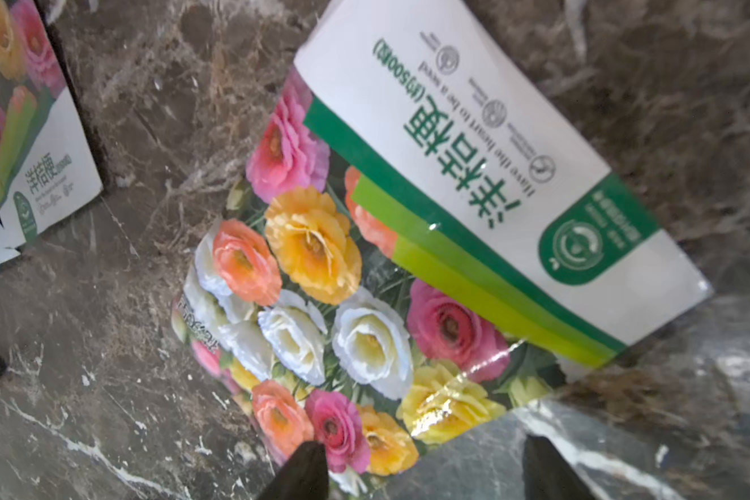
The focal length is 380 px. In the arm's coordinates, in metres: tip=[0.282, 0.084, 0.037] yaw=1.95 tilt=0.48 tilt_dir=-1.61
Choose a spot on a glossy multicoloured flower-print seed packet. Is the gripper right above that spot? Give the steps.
Glossy multicoloured flower-print seed packet: pixel (431, 257)
Going straight down, the gripper lands at: (460, 396)
Gap right in the picture ≈ -0.011 m
Gap up in the picture ≈ 0.040 m
Picture right, in the arm's axes = (cos(yaw), sin(yaw)) = (cos(1.95), sin(1.95)) = (-0.370, 0.929)
Picture up, in the arm's axes = (-sin(yaw), cos(yaw)) = (-0.929, -0.370)
Move = gap right * picture right + gap up * picture up = -0.011 * (-0.370, 0.929) + 0.040 * (-0.929, -0.370) = (-0.033, -0.025) m
Target = tip + move = (0.282, 0.084) + (-0.033, -0.025) = (0.249, 0.059) m
Length of the move = sqrt((-0.033)^2 + (-0.025)^2) = 0.041 m
Lined up (within 0.02 m)? 0.041 >= 0.02, so no
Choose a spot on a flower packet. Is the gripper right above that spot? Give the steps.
Flower packet: pixel (8, 66)
Going straight down, the gripper lands at: (460, 396)
Gap right in the picture ≈ -0.238 m
Gap up in the picture ≈ 0.099 m
Picture right, in the arm's axes = (cos(yaw), sin(yaw)) = (cos(1.95), sin(1.95)) = (-0.370, 0.929)
Picture up, in the arm's axes = (-sin(yaw), cos(yaw)) = (-0.929, -0.370)
Move = gap right * picture right + gap up * picture up = -0.238 * (-0.370, 0.929) + 0.099 * (-0.929, -0.370) = (-0.004, -0.258) m
Target = tip + move = (0.282, 0.084) + (-0.004, -0.258) = (0.278, -0.174) m
Length of the move = sqrt((-0.004)^2 + (-0.258)^2) = 0.258 m
Lined up (within 0.02 m)? 0.258 >= 0.02, so no
